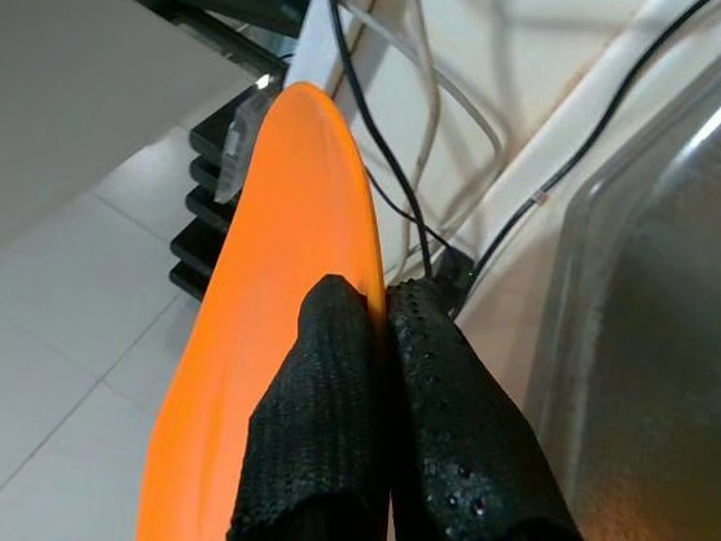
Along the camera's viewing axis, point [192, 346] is 27.9 cm out.
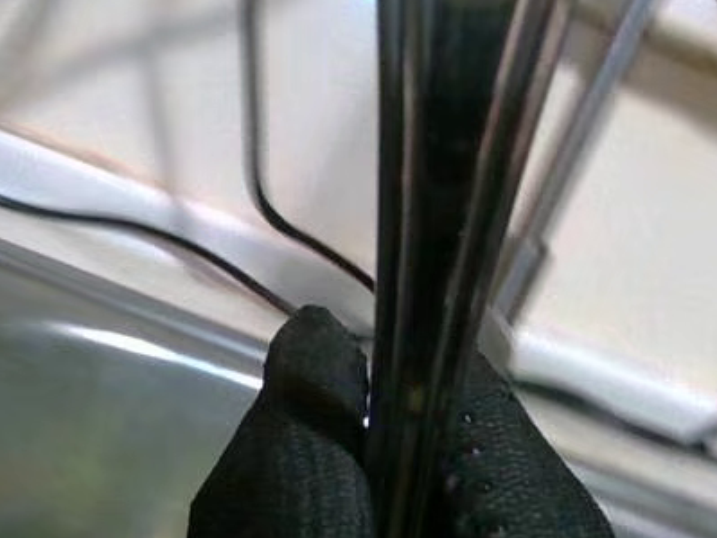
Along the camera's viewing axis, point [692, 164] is 37.9 cm out.
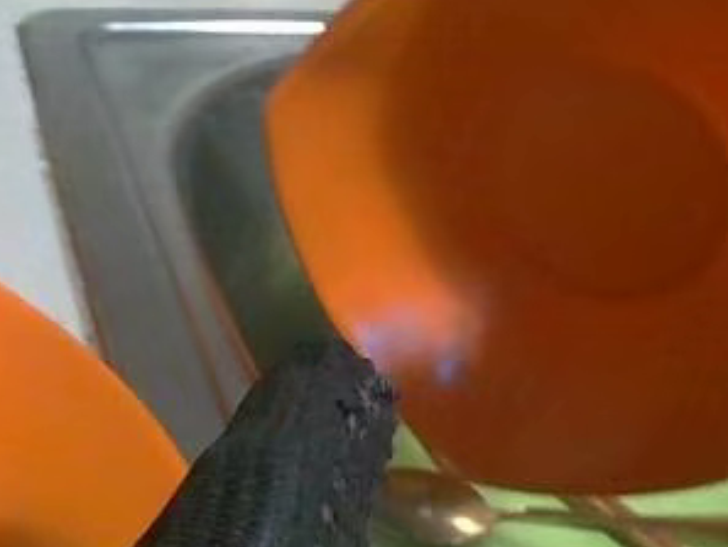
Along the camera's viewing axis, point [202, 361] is 24.7 cm out.
